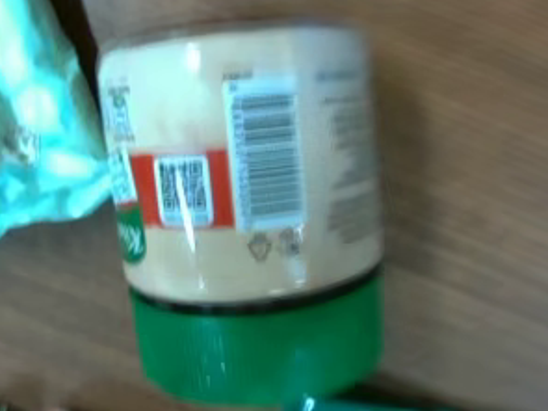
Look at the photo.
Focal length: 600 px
**Is pixel (247, 153) or is pixel (411, 305) the farther one from the camera?**
pixel (411, 305)

**Please report the distance between the lens and pixel (153, 144). (in inches) Roughly is fine. Just the number.**
5

**For this image, determine the depth of pixel (409, 185). (in inches) Roughly is fine. Just the number.**
8

**What's the z-distance of pixel (352, 2) from the camera, in inches? Roughly is fine. Just the number.**
7

**How far is pixel (352, 2) located from pixel (411, 305), in inches? Roughly is fine. Just the number.**
4

